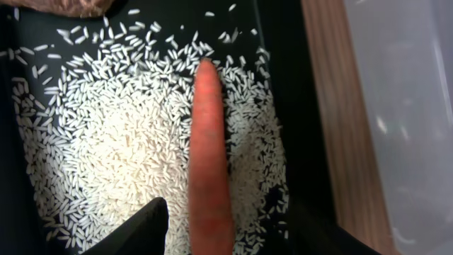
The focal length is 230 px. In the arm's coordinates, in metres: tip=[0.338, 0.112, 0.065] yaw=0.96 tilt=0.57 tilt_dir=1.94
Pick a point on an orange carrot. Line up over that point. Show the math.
Orange carrot: at (211, 226)
Going straight down, the gripper lands at: (199, 183)
Offset right in the image: about 0.006 m
Offset up in the image: about -0.025 m
Image right, in the arm's axes = (cos(yaw), sin(yaw)) = (cos(0.96), sin(0.96)) = (0.574, 0.819)
Image up, in the arm's axes = (-sin(yaw), cos(yaw)) = (-0.819, 0.574)
Move = offset right * image right + offset up * image up = 0.006 * (0.574, 0.819) + (-0.025) * (-0.819, 0.574) = (0.024, -0.009) m
New position = tip + move = (0.338, 0.112) + (0.024, -0.009) = (0.362, 0.103) m
Length of the move = sqrt(0.024^2 + (-0.009)^2) = 0.026 m
Lined up to begin with (within 0.02 m)? 0.026 >= 0.02, so no
